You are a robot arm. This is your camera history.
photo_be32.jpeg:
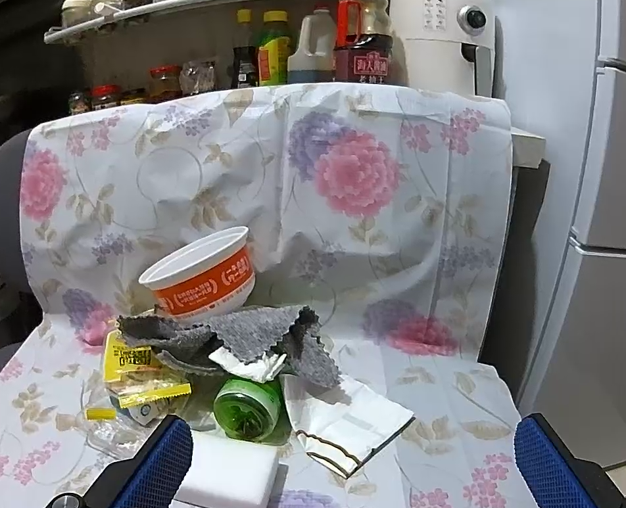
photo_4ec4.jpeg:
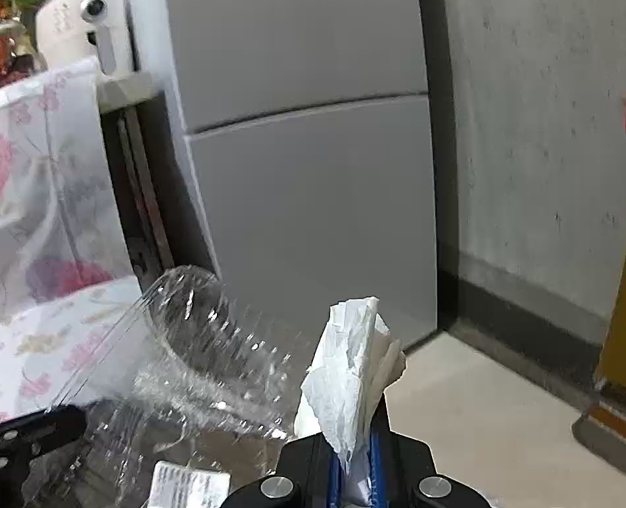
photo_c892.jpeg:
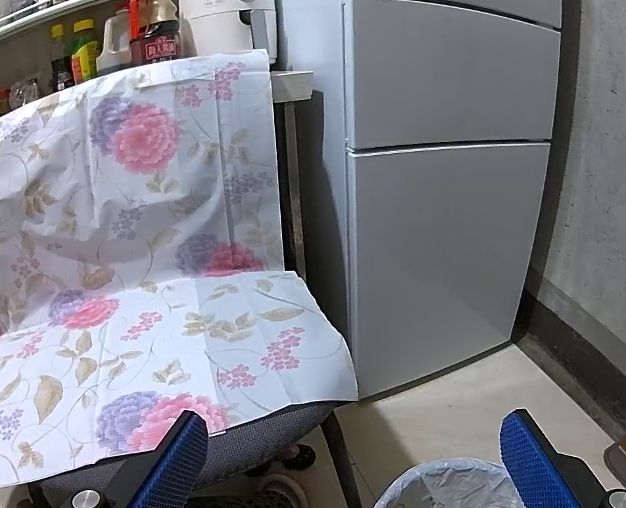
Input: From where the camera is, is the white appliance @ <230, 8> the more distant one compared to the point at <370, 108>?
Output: Yes.
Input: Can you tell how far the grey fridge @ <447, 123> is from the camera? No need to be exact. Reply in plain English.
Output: Somewhere near 66 centimeters.
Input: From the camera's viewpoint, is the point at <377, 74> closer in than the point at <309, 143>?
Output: Yes.
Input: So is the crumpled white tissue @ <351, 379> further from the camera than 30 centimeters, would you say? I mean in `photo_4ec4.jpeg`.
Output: No.
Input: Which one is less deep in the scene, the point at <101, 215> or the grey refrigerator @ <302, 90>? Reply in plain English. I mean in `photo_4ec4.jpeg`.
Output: I'd say the point at <101, 215>.
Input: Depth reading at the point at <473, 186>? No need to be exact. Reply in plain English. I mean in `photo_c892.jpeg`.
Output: Estimated at 74 centimeters.
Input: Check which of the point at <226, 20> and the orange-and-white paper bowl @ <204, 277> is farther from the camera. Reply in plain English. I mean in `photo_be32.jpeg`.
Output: Probably the point at <226, 20>.
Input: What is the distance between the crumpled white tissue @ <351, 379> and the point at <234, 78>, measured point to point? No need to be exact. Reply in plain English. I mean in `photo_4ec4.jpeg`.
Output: About 56 centimeters.
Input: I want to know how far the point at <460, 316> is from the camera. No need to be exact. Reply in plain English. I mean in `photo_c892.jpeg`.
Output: About 90 centimeters from the camera.
